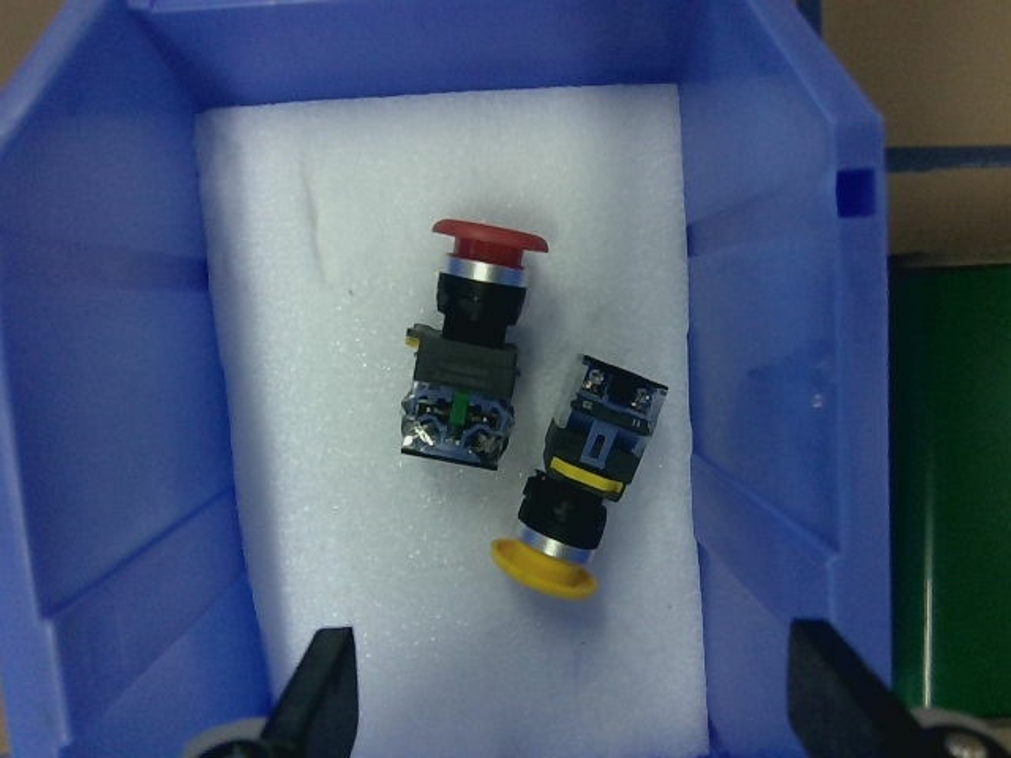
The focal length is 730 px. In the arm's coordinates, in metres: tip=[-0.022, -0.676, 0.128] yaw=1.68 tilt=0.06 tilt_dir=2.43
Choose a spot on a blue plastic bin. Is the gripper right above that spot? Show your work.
Blue plastic bin: at (109, 395)
Where the gripper would land: (537, 537)
Gap right in the picture ≈ -0.117 m
Gap up in the picture ≈ 0.053 m
Picture right, in the arm's axes = (cos(yaw), sin(yaw)) = (cos(1.68), sin(1.68)) = (-0.109, 0.994)
Picture up, in the arm's axes = (-sin(yaw), cos(yaw)) = (-0.994, -0.109)
Move = gap right × picture right + gap up × picture up = -0.117 × (-0.109, 0.994) + 0.053 × (-0.994, -0.109) = (-0.040, -0.122) m
Target = tip + move = (-0.022, -0.676) + (-0.040, -0.122) = (-0.062, -0.798) m
Length of the move = √((-0.040)² + (-0.122)²) = 0.128 m
Lined up (within 0.02 m)? 0.128 ≥ 0.02, so no
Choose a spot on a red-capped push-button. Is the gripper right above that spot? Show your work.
Red-capped push-button: at (466, 356)
Where the gripper would land: (537, 537)
Gap right in the picture ≈ -0.022 m
Gap up in the picture ≈ 0.061 m
Picture right, in the arm's axes = (cos(yaw), sin(yaw)) = (cos(1.68), sin(1.68)) = (-0.109, 0.994)
Picture up, in the arm's axes = (-sin(yaw), cos(yaw)) = (-0.994, -0.109)
Move = gap right × picture right + gap up × picture up = -0.022 × (-0.109, 0.994) + 0.061 × (-0.994, -0.109) = (-0.058, -0.029) m
Target = tip + move = (-0.022, -0.676) + (-0.058, -0.029) = (-0.080, -0.705) m
Length of the move = √((-0.058)² + (-0.029)²) = 0.065 m
Lined up (within 0.02 m)? 0.065 ≥ 0.02, so no
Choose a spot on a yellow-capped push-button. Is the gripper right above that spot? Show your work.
Yellow-capped push-button: at (580, 476)
Where the gripper would land: (537, 537)
Gap right in the picture ≈ 0.014 m
Gap up in the picture ≈ 0.022 m
Picture right, in the arm's axes = (cos(yaw), sin(yaw)) = (cos(1.68), sin(1.68)) = (-0.109, 0.994)
Picture up, in the arm's axes = (-sin(yaw), cos(yaw)) = (-0.994, -0.109)
Move = gap right × picture right + gap up × picture up = 0.014 × (-0.109, 0.994) + 0.022 × (-0.994, -0.109) = (-0.023, 0.012) m
Target = tip + move = (-0.022, -0.676) + (-0.023, 0.012) = (-0.045, -0.664) m
Length of the move = √((-0.023)² + 0.012²) = 0.026 m
Lined up (within 0.02 m)? 0.026 ≥ 0.02, so no
